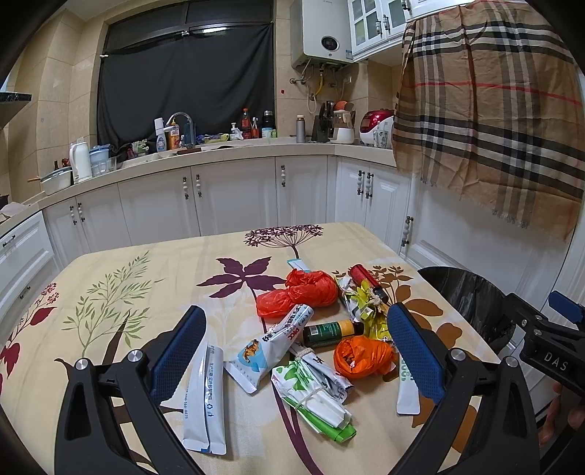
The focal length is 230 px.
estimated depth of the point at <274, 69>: 4 feet.
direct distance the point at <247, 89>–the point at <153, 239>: 4 feet.
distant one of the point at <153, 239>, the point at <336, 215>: The point at <336, 215>.
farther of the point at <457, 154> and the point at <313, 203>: The point at <313, 203>.
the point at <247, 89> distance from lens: 5 feet.
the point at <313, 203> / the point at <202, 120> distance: 3 feet.
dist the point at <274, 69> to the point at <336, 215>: 4 feet.
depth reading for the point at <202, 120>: 5 feet.
